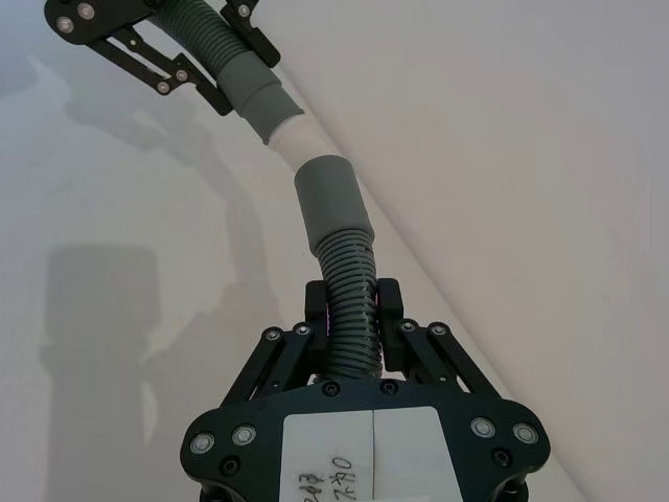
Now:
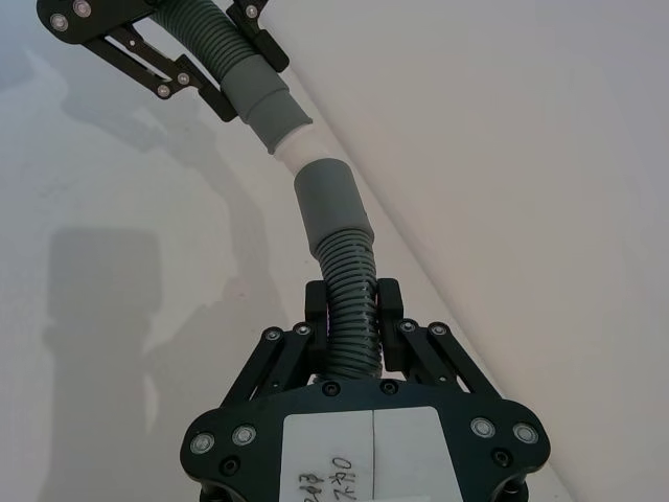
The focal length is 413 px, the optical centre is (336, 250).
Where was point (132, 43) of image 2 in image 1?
[132, 43]
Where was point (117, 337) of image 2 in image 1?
[114, 341]
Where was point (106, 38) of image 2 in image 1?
[108, 39]
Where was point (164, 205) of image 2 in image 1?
[164, 210]
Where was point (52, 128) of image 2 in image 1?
[53, 132]
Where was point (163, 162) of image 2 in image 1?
[163, 167]
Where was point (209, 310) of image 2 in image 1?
[207, 315]
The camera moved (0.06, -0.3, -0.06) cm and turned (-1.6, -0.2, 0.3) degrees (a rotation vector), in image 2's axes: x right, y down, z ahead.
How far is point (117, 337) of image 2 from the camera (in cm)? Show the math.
Same point in image 1: (114, 341)
Lens distortion: small
With the camera's turn undone = (114, 341) rotated by (1.6, 0.2, -0.3) degrees = (118, 330)
Disparity in y = 330 − 337 = -7 px, too small to triangulate
Estimated depth ≈ 18.3 cm
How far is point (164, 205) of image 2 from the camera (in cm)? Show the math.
Same point in image 1: (164, 210)
Lens distortion: small
With the camera's turn undone = (164, 210) rotated by (1.6, 0.2, -0.3) degrees = (165, 199)
Disparity in y = 199 − 205 = -6 px, too small to triangulate
Estimated depth ≈ 22.7 cm
